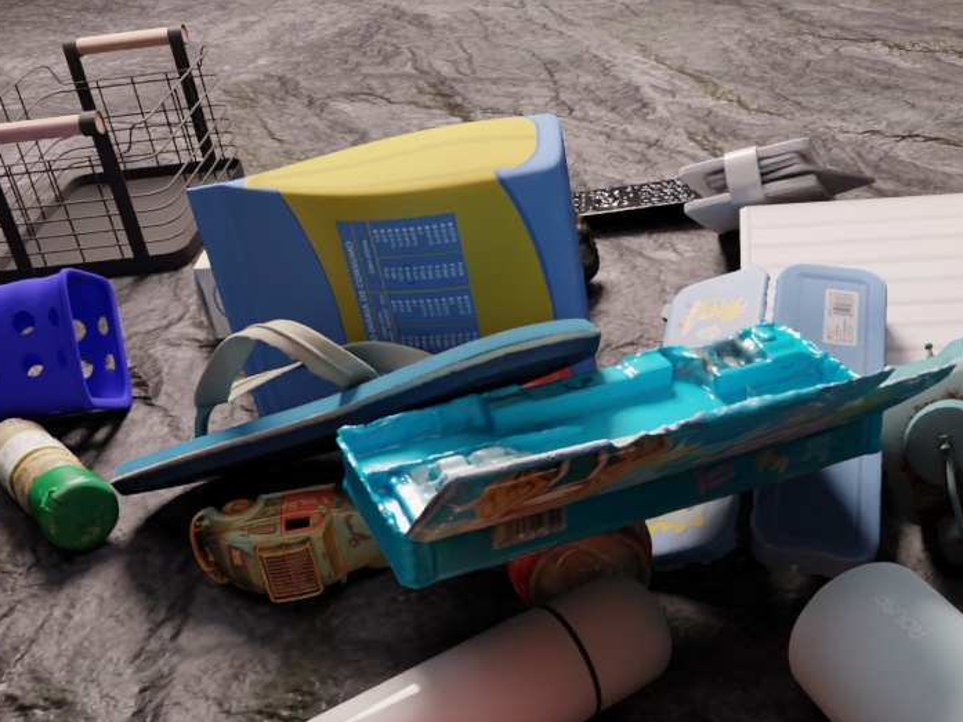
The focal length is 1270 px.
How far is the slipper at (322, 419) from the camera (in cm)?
63.3
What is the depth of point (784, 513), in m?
0.633
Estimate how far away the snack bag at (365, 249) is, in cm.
71.7
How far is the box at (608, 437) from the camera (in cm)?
51.4
